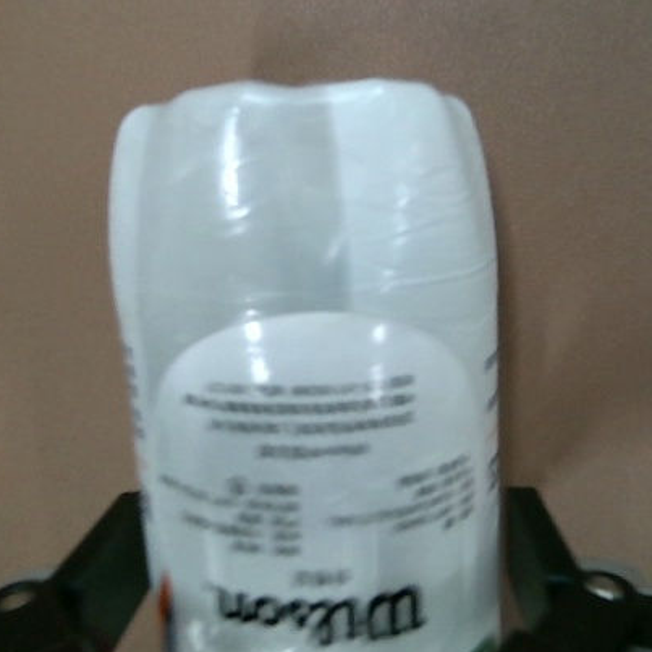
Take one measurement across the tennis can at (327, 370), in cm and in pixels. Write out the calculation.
Real size: about 7.4 cm
Edges: (129, 373), (496, 368)
Size in pixels = sqrt((496 - 129)^2 + (373 - 368)^2) = 367 px
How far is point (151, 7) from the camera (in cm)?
17.0
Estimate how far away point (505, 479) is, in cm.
17.5
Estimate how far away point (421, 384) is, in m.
0.12
